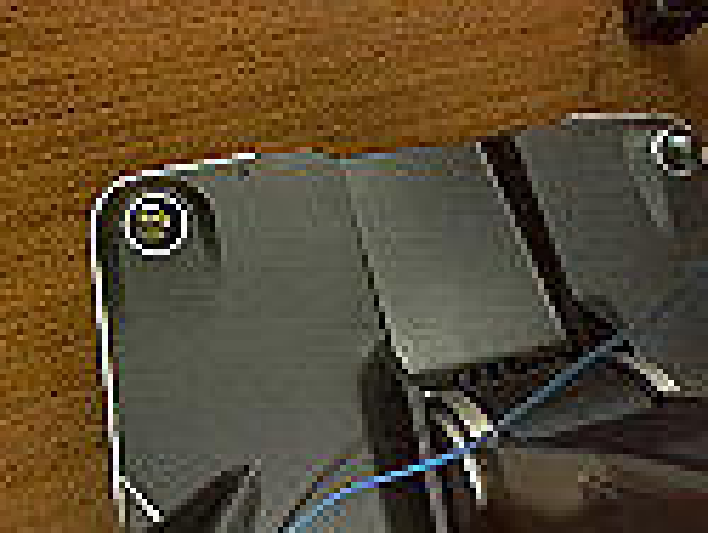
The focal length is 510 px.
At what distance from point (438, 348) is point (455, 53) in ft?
1.913

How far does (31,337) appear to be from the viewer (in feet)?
1.955

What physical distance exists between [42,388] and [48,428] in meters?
0.047

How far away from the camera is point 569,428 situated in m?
0.351

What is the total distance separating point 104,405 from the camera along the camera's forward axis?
385mm

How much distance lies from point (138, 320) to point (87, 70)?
19.74 inches

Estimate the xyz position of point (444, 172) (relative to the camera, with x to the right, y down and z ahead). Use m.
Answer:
(0.098, -0.102, 0.566)

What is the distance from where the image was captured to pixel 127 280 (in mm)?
418

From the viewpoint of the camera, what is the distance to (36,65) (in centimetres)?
70.5

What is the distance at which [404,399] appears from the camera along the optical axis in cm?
43.1

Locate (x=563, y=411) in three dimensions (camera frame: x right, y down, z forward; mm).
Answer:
(143, 99, 359)

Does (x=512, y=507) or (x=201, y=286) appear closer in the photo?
(x=512, y=507)

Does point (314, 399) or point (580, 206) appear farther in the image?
point (580, 206)

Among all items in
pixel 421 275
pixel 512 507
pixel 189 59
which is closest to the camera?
pixel 512 507

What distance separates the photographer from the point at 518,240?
1.803 ft

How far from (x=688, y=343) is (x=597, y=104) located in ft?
1.793

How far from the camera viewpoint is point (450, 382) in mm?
471

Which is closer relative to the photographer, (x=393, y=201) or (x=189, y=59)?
(x=393, y=201)

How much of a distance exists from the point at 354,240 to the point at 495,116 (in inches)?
19.26

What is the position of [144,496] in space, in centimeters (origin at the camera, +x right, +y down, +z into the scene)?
(-15.8, 17.3, 37.9)

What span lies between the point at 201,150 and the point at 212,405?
458 millimetres

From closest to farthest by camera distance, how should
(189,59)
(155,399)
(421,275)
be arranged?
(155,399) → (421,275) → (189,59)

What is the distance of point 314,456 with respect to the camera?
41.0cm
